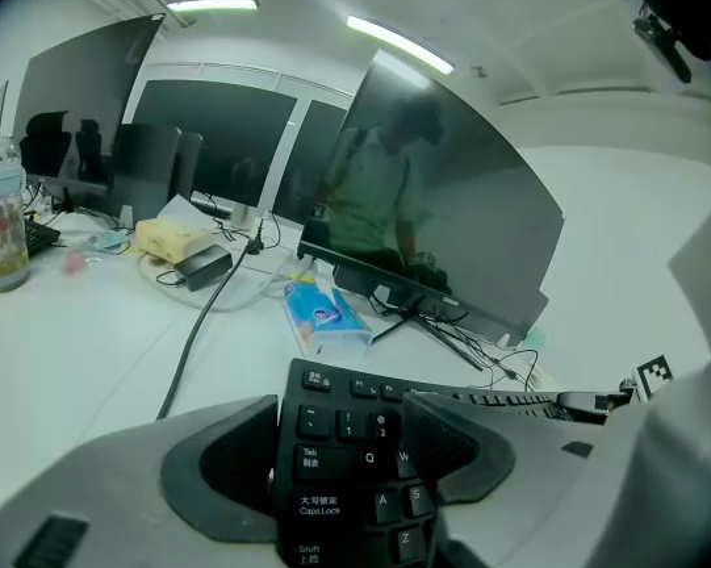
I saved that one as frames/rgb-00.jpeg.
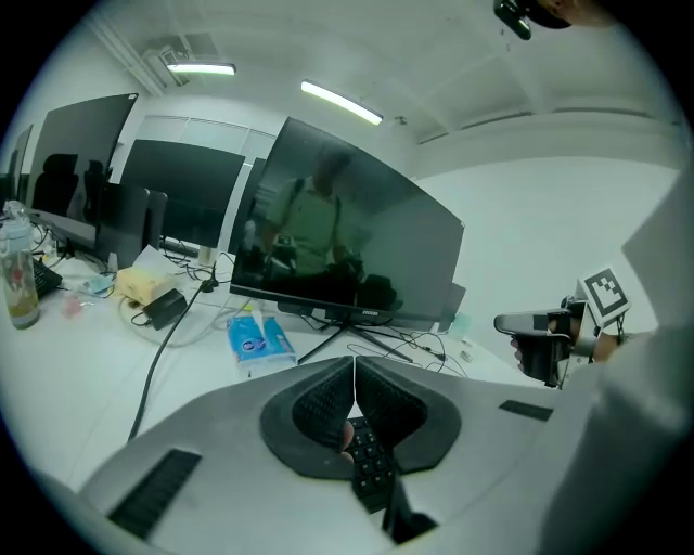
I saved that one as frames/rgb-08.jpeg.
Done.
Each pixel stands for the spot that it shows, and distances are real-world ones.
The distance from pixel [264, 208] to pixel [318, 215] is 3.9 inches.
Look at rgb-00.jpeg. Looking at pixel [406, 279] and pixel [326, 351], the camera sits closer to pixel [326, 351].
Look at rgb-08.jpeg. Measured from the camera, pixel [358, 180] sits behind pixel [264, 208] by 2.4 inches.
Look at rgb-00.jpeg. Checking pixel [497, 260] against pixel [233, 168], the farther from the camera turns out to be pixel [233, 168].
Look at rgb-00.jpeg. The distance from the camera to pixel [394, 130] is 10.1 inches.
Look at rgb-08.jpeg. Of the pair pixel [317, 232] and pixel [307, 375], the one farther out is pixel [317, 232].
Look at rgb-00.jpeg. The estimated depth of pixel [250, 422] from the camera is 2.2 inches.
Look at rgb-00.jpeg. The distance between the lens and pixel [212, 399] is 5.4 inches.
